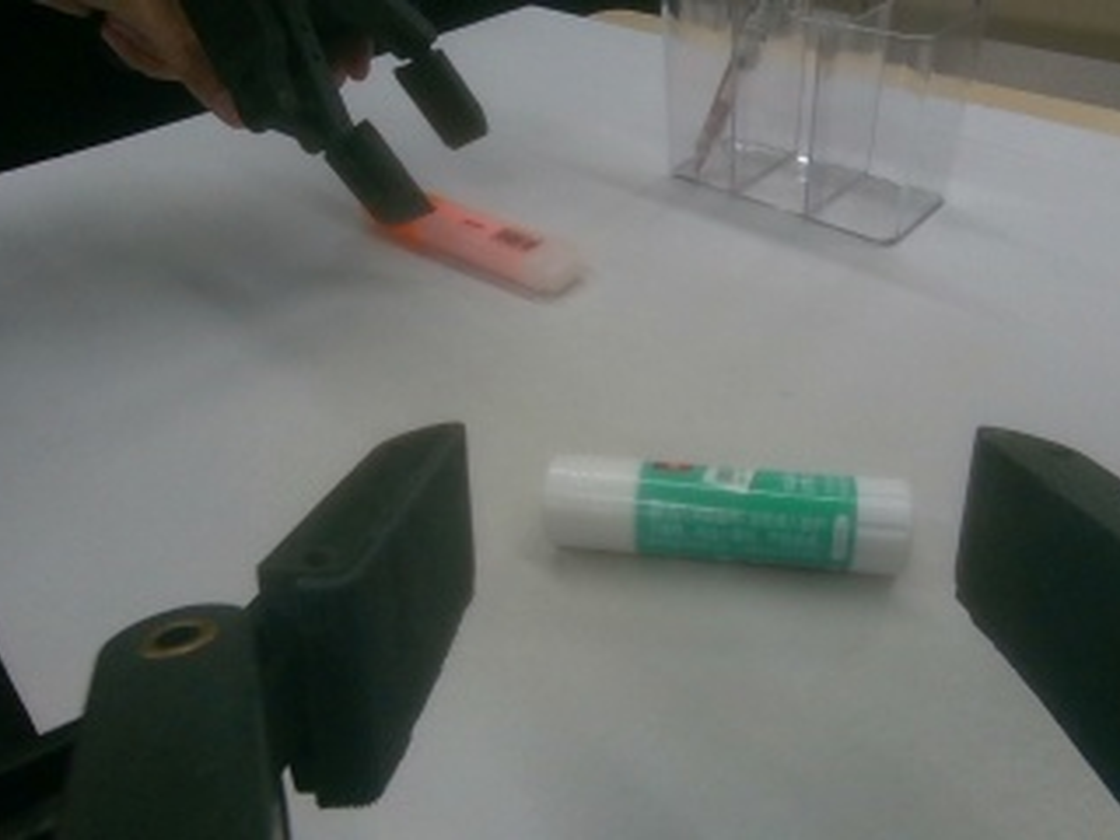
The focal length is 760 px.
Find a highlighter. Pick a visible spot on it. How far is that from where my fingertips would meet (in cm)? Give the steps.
Where the fingertips would meet: at (706, 464), depth ~ 11.2 cm
Highlighter: at (505, 253), depth ~ 31.7 cm
Ahead = object depth - fingertip depth = 31.7 - 11.2 = 20.5 cm
Right of the fingertips ~ -6.7 cm
Down from the fingertips ~ -7.6 cm
Distance = sqrt(ahead**2 + right**2 + down**2) = sqrt(20.5**2 + (-6.7)**2 + (-7.6)**2) = 22.9 cm
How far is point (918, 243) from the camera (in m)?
0.333
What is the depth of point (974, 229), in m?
0.339
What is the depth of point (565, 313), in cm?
30.5
